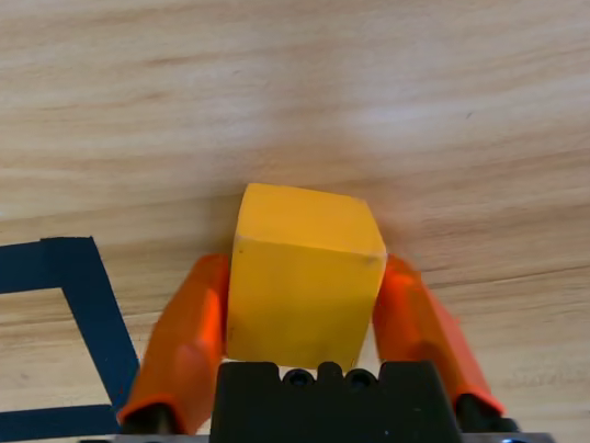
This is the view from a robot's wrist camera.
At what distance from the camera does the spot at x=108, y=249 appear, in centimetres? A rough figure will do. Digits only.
15
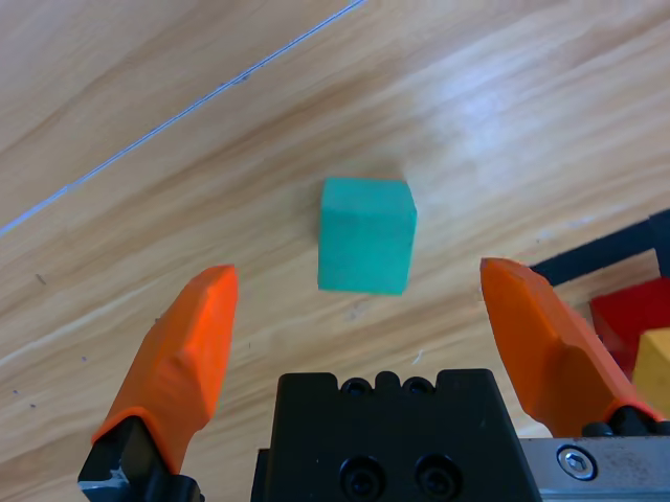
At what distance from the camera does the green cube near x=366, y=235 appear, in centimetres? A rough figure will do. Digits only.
17
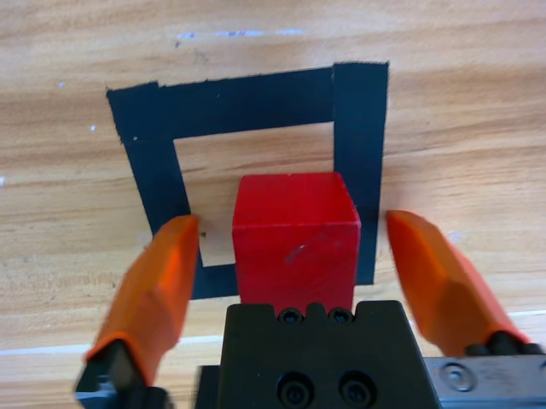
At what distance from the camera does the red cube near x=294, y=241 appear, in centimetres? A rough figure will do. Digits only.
11
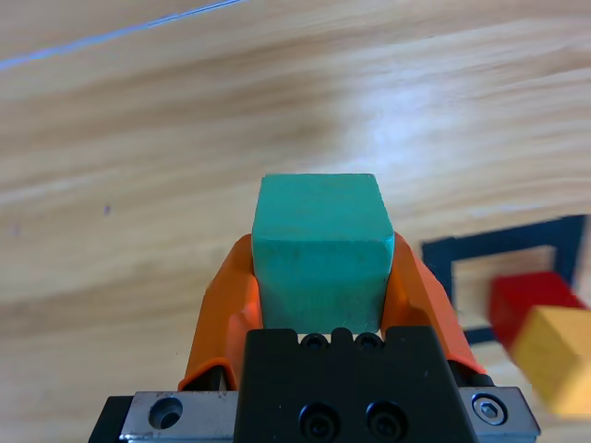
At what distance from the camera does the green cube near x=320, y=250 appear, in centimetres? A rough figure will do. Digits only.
10
